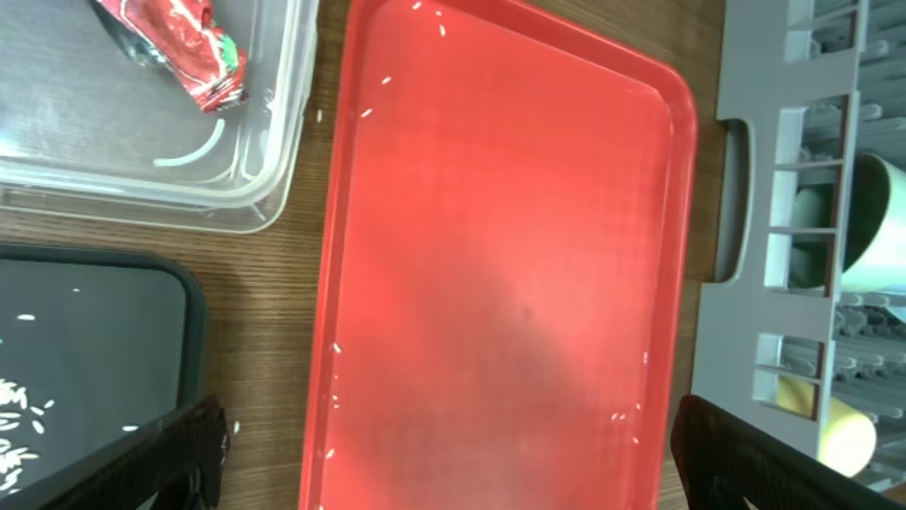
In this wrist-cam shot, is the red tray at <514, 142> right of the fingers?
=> Yes
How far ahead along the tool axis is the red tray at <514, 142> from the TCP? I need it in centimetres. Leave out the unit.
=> 24.9
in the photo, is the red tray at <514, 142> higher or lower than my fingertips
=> Higher
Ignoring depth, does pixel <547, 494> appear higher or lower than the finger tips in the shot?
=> Lower
